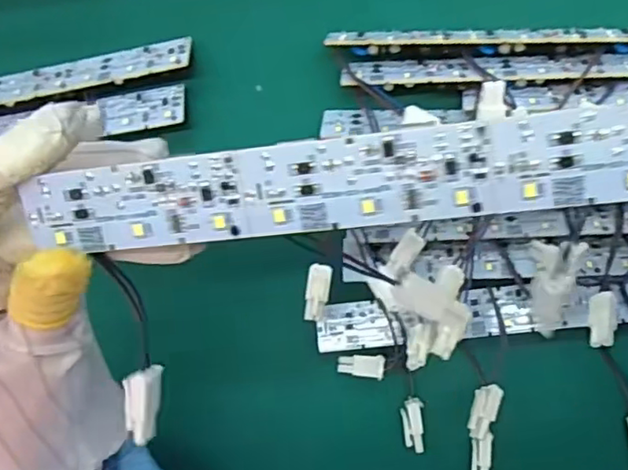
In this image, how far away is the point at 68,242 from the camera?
0.18m

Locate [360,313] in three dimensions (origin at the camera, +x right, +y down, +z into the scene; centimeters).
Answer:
(2.4, 4.1, 32.0)

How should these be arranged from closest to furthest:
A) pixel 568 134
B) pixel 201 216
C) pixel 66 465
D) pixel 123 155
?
1. pixel 568 134
2. pixel 201 216
3. pixel 123 155
4. pixel 66 465

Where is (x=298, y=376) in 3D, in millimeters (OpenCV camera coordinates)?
(-8, 75, 323)

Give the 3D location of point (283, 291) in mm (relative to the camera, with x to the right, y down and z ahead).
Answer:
(-15, 30, 317)

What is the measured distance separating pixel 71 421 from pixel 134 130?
16.8 cm

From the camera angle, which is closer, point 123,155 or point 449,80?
point 123,155

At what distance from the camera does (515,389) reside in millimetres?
338

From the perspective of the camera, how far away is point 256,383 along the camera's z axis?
0.32 metres

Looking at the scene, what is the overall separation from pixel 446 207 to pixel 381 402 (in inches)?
7.48

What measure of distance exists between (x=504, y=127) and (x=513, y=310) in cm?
18.0

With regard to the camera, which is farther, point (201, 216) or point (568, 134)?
point (201, 216)

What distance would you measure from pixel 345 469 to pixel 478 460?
69 mm

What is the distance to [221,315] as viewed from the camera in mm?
309

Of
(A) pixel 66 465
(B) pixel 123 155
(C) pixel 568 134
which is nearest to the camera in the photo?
(C) pixel 568 134

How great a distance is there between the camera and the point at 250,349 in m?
0.32

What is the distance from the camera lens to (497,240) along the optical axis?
11.98 inches

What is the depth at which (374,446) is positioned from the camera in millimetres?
320

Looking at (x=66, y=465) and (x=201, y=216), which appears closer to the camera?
(x=201, y=216)

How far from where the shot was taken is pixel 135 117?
13.09 inches

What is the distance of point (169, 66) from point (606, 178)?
0.791 feet

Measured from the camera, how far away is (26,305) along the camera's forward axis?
185 mm

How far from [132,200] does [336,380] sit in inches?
7.37
